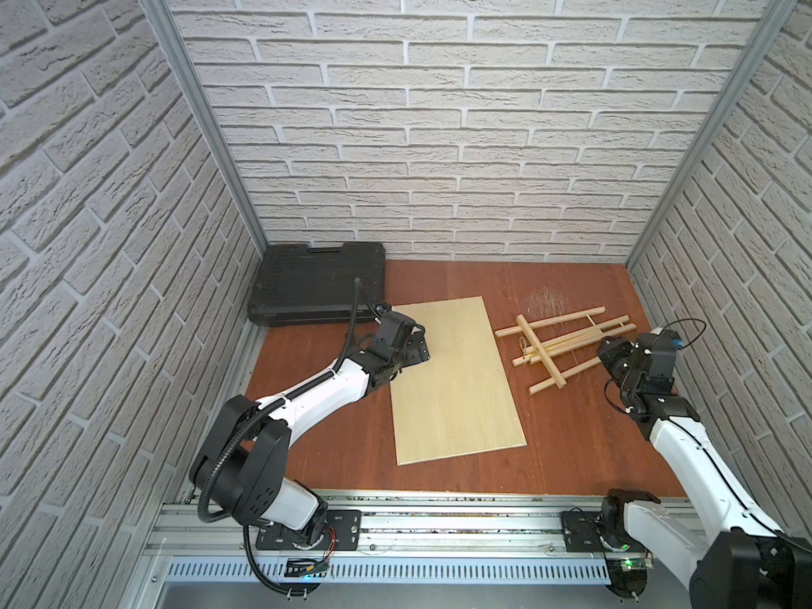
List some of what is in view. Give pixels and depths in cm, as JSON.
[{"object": "black plastic tool case", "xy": [297, 285], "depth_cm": 107.3}]
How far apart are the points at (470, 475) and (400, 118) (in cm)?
84.5
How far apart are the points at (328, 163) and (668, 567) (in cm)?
107.4
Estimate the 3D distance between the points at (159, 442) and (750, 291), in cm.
126.7
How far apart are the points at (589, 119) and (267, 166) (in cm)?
82.9
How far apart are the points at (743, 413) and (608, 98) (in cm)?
76.3
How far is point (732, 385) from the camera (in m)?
0.845
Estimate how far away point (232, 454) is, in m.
0.412
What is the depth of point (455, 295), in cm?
113.9
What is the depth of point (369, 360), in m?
0.643
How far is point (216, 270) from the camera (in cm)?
95.7
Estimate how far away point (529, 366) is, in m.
0.991
